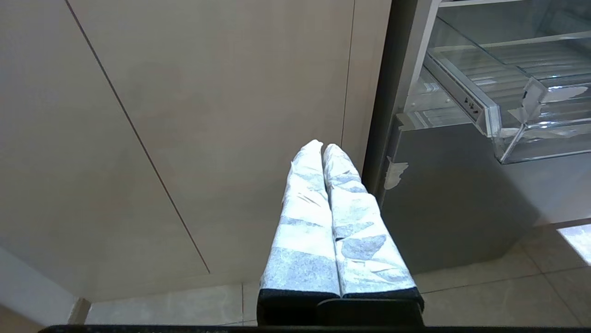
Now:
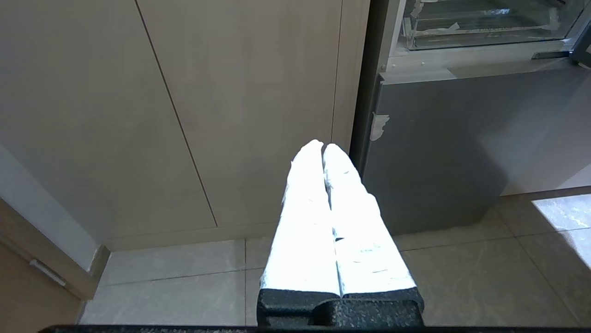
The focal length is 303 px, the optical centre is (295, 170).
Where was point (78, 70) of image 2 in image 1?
[24, 126]
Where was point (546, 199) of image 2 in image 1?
[573, 226]
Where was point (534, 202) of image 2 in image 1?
[561, 231]
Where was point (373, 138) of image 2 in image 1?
[389, 187]
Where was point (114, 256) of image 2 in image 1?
[95, 308]
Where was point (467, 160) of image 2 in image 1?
[494, 201]
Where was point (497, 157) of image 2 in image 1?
[529, 197]
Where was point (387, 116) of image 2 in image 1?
[405, 164]
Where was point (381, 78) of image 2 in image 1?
[399, 122]
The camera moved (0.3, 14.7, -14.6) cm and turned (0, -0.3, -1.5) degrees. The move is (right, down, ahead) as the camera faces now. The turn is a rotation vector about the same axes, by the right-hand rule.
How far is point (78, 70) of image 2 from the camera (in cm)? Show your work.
Same point in image 1: (24, 126)
Lens distortion: small
Without the rotation = (24, 126) rotated by (0, 0.3, 1.5) degrees = (28, 119)
Shift in x = 28 - 78 = -50 px
Pixels from centre = 28 - 295 = -267 px
Depth = (focal length * move right - pixels from centre * move ahead) / shift = (303 * 0.3 - (-267) * (-14.6)) / (-50) = (90.9 - 3898.2) / (-50) = -3807.3 / (-50) = 76.1 cm
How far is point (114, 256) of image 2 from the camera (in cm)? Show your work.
Same point in image 1: (95, 308)
Lens distortion: small
Without the rotation = (95, 308) rotated by (0, 0.3, 1.5) degrees = (94, 302)
Shift in y = 302 - 256 = 46 px
Pixels from centre = 302 - 170 = 132 px
Depth = (focal length * move down - pixels from centre * move ahead) / shift = (303 * 14.7 - 132 * (-14.6)) / 46 = (4454.1 - (-1927.2)) / 46 = 6381.3 / 46 = 138.7 cm
